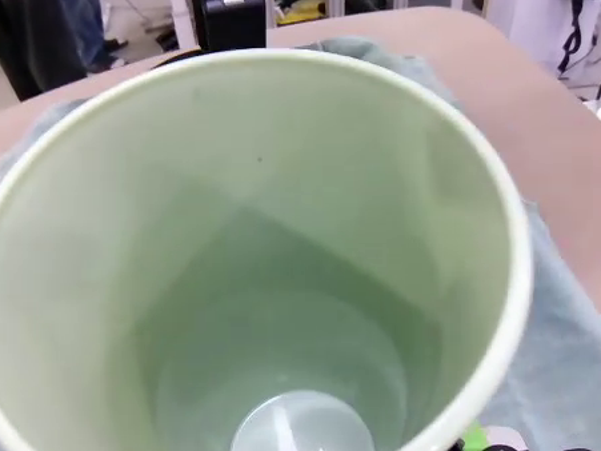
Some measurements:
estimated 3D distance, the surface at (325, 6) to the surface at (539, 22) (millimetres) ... 874
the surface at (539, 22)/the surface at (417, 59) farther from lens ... surface at (539, 22)
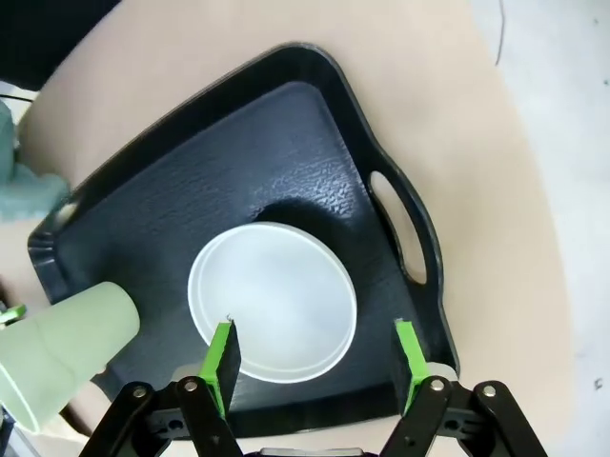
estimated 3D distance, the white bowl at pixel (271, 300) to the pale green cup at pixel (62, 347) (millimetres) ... 174
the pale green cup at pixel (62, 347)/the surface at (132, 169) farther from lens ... surface at (132, 169)
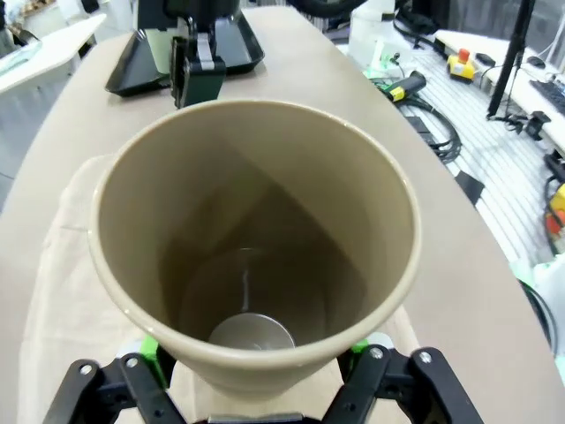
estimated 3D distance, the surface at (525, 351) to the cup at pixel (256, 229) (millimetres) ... 271
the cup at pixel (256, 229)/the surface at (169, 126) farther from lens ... cup at pixel (256, 229)
